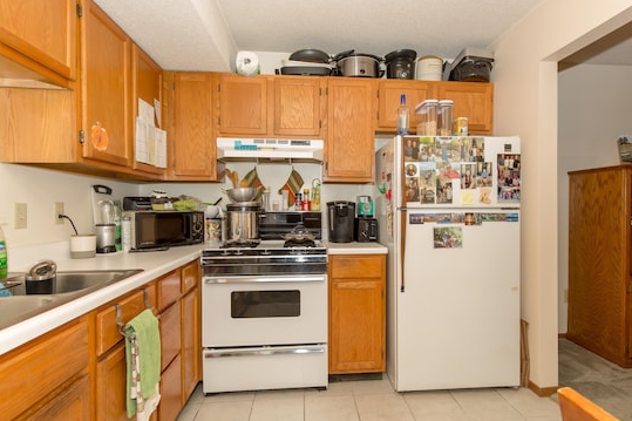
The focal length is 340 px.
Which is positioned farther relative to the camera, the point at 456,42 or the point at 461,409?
the point at 456,42

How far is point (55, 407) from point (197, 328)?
4.08 ft

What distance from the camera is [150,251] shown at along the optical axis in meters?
2.26

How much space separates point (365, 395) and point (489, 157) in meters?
1.73

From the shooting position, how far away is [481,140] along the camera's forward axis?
2.13 m

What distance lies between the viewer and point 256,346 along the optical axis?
2218 millimetres

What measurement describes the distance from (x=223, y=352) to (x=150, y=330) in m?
0.88

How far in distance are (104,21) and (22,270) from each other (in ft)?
4.13

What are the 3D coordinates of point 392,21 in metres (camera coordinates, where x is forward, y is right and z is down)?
(2.32, 0.54, -1.33)

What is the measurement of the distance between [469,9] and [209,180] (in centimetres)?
220

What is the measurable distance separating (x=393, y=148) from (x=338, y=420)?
1.67 m

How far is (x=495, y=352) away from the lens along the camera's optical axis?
7.18 feet

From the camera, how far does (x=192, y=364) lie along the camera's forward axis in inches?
85.6

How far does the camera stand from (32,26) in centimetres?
128

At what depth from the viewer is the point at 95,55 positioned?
165cm

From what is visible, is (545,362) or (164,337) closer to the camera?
(164,337)

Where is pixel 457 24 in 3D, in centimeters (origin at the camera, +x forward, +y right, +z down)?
(236, 103, -135)

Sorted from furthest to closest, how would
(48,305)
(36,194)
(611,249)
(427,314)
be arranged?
(611,249) → (427,314) → (36,194) → (48,305)

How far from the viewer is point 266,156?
2.50 m

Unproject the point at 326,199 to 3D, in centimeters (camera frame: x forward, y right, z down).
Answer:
(297, 10, -10)

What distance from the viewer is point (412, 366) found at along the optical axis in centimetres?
217

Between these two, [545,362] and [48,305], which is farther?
[545,362]

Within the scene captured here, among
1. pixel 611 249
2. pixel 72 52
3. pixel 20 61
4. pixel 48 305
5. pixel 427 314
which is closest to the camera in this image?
pixel 48 305
